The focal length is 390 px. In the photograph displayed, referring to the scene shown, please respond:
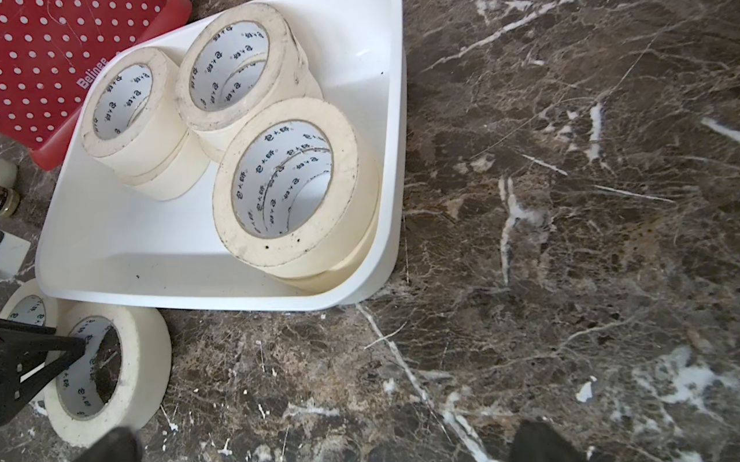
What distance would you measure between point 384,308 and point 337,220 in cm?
8.5

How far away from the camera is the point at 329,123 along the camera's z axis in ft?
0.826

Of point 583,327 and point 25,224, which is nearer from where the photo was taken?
point 583,327

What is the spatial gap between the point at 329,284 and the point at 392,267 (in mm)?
44

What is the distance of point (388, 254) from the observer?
24.2 cm

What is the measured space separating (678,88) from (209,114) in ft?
1.053

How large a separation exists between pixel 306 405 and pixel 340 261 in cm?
11.0

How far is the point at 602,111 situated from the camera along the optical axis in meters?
0.276

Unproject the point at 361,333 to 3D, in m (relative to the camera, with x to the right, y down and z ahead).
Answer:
(-0.008, 0.069, 0.285)

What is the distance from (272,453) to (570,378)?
204 mm

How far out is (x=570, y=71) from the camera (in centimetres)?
29.1

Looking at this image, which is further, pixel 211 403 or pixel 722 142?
pixel 211 403

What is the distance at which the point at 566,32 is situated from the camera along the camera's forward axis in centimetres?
30.0

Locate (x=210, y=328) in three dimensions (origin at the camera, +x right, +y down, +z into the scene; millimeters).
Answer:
(-142, 80, 331)

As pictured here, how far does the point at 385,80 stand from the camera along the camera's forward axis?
0.342 metres

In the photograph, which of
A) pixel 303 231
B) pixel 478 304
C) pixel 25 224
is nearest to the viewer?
pixel 303 231

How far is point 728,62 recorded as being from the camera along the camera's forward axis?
25.9cm

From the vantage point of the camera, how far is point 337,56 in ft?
1.174

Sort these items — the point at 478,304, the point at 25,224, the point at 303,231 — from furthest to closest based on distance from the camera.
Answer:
the point at 25,224 > the point at 478,304 > the point at 303,231

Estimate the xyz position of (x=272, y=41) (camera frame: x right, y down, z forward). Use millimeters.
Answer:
(-78, -140, 296)

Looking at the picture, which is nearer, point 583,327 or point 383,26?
point 583,327

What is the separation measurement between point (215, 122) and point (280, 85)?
5.7 cm

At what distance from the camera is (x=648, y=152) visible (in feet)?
0.849
